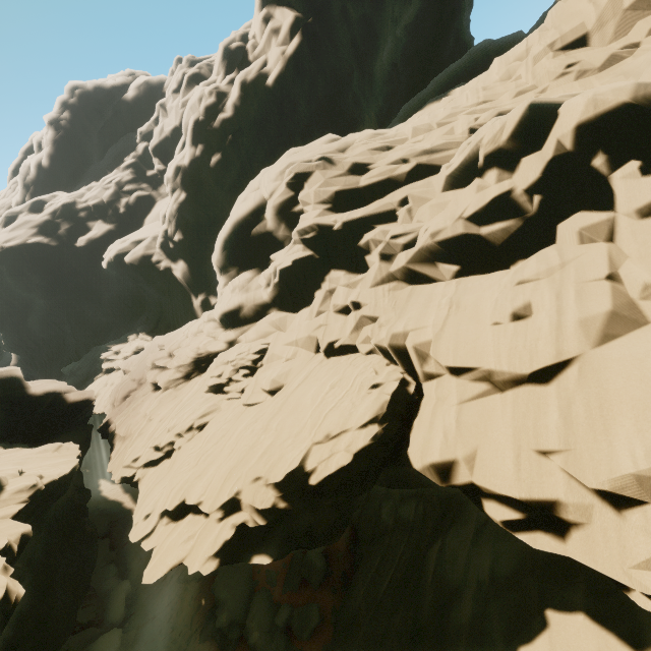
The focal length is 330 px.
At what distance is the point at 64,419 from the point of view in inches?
949

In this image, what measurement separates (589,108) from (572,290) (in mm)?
5206

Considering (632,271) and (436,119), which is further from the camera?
(436,119)

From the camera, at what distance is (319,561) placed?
15.9m

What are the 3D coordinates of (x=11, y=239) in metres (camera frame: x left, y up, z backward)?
(52.84, 14.47, -54.81)

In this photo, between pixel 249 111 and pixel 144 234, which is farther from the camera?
pixel 144 234

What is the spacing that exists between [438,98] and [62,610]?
4034 cm

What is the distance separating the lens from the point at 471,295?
35.5 ft

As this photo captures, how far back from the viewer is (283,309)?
20969mm

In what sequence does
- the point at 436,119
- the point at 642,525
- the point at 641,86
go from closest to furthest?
the point at 642,525 < the point at 641,86 < the point at 436,119

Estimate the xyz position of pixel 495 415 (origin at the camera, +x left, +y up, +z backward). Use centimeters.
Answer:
(-432, -228, -826)

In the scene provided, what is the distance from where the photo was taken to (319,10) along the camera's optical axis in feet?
109

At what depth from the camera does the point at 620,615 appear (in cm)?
638

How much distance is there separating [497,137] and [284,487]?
1358cm

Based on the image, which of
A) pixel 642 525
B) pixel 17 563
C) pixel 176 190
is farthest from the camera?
pixel 176 190

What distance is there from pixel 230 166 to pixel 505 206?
34.4 m

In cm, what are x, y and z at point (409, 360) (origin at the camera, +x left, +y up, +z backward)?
(-296, -124, -1147)

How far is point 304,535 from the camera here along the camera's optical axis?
10.4 m

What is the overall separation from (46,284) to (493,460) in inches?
2701

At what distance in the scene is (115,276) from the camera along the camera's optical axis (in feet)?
160

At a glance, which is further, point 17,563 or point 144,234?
point 144,234

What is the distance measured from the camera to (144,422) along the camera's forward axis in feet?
70.5

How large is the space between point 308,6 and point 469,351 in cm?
4215
